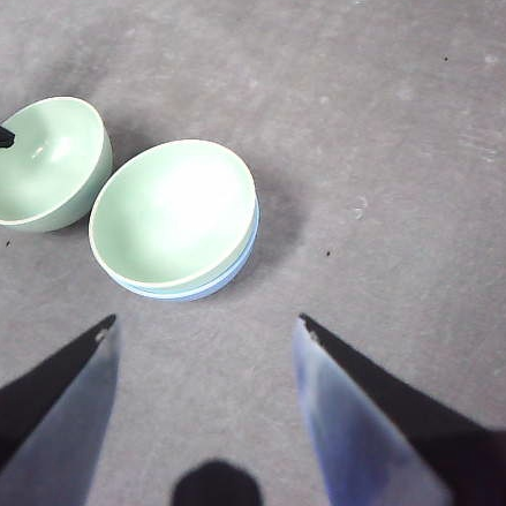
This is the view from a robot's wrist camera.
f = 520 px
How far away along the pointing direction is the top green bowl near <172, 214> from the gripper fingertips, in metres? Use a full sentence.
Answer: The approach depth from the fingertips to the top green bowl near <172, 214> is about 0.324 metres.
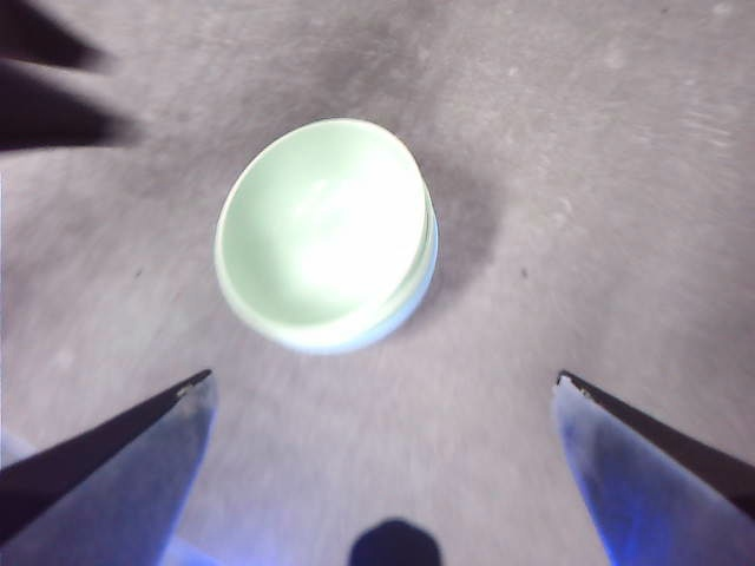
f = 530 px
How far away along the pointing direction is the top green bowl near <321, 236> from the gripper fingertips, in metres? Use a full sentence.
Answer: The approach depth from the fingertips to the top green bowl near <321, 236> is about 0.257 metres.
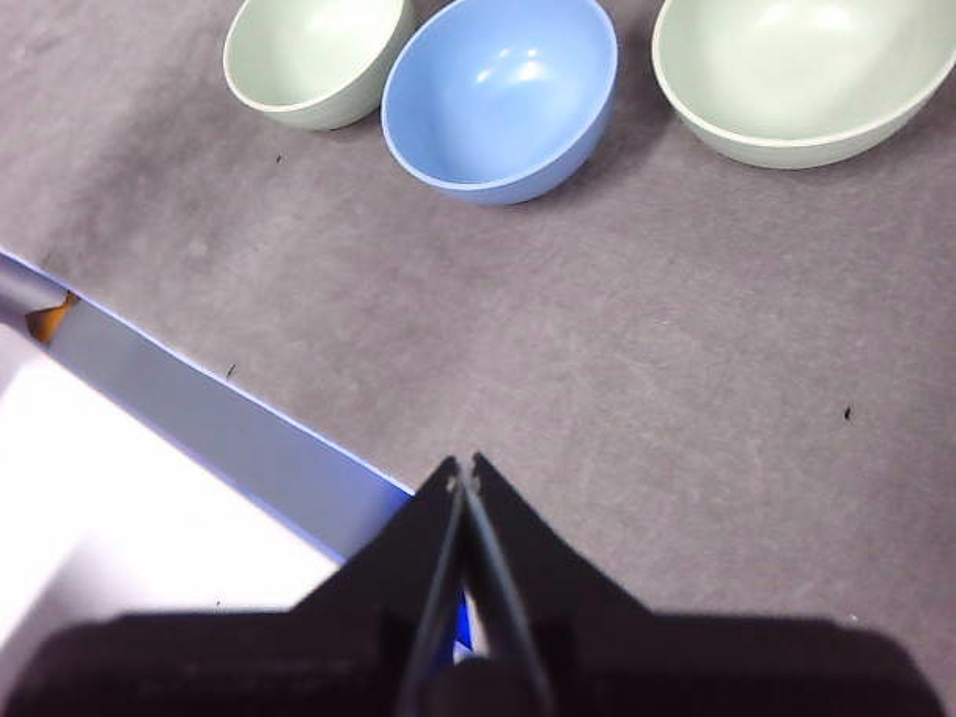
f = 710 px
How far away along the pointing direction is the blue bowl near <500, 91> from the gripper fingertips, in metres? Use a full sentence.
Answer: The approach depth from the fingertips to the blue bowl near <500, 91> is about 0.357 metres.
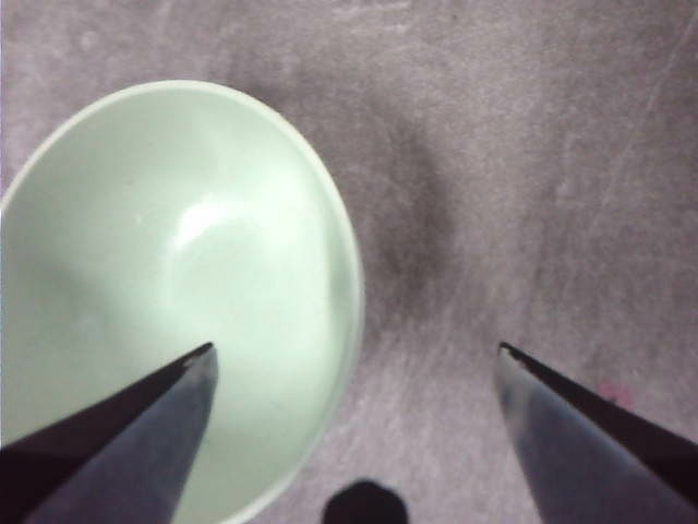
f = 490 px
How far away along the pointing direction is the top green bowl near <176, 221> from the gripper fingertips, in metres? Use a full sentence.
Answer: The approach depth from the fingertips to the top green bowl near <176, 221> is about 0.078 metres.
